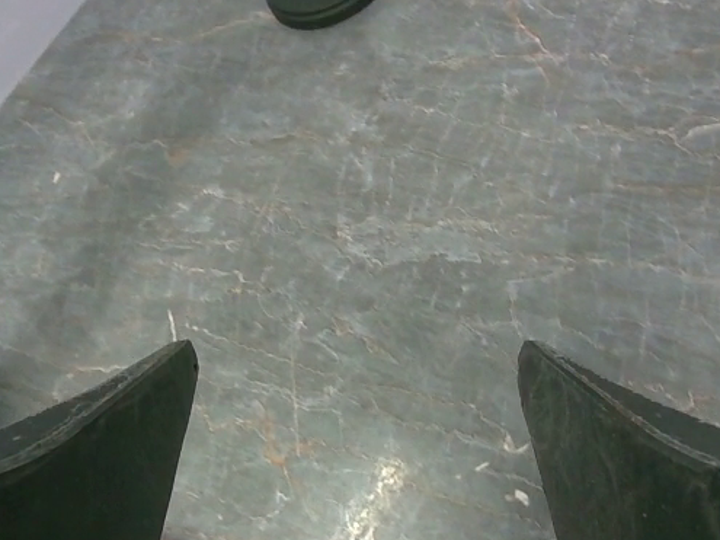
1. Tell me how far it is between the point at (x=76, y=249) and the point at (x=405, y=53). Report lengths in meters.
0.296 m
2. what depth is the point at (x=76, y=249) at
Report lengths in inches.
17.7 in
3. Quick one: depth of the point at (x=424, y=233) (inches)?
13.8 in
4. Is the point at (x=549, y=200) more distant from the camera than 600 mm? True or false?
false
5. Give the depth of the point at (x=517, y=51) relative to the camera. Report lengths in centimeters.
38.3 cm
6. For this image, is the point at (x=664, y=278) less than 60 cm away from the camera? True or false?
true
